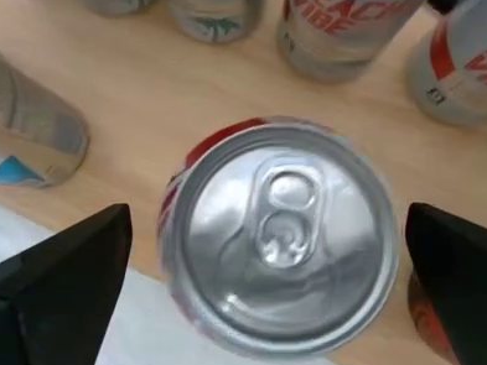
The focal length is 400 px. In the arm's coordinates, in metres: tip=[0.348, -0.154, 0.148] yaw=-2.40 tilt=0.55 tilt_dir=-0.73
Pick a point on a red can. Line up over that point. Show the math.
Red can: pixel (279, 235)
Spot straight below the gripper: (270, 228)
Error right in the picture: about 0.001 m
Error up in the picture: about -0.002 m
Picture right, in the arm's axes = (cos(yaw), sin(yaw)) = (cos(-2.40), sin(-2.40)) = (-0.737, -0.675)
Picture up, in the arm's axes = (-sin(yaw), cos(yaw)) = (0.675, -0.737)
Move = error right * picture right + error up * picture up = 0.001 * (-0.737, -0.675) + (-0.002) * (0.675, -0.737) = (-0.002, 0.001) m
Goal = tip + move = (0.348, -0.154) + (-0.002, 0.001) = (0.346, -0.153) m
Length of the move = sqrt((-0.002)^2 + 0.001^2) = 0.002 m
Already lined up (within 0.02 m)? 0.002 < 0.02, so yes
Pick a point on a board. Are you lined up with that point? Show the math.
Board: pixel (148, 99)
Spot straight below the gripper: (270, 228)
Error right in the picture: about -0.064 m
Error up in the picture: about 0.072 m
Picture right, in the arm's axes = (cos(yaw), sin(yaw)) = (cos(-2.40), sin(-2.40)) = (-0.737, -0.675)
Picture up, in the arm's axes = (-sin(yaw), cos(yaw)) = (0.675, -0.737)
Move = error right * picture right + error up * picture up = -0.064 * (-0.737, -0.675) + 0.072 * (0.675, -0.737) = (0.096, -0.010) m
Goal = tip + move = (0.348, -0.154) + (0.096, -0.010) = (0.444, -0.164) m
Length of the move = sqrt(0.096^2 + (-0.010)^2) = 0.097 m
Lined up (within 0.02 m)? 0.097 >= 0.02, so no
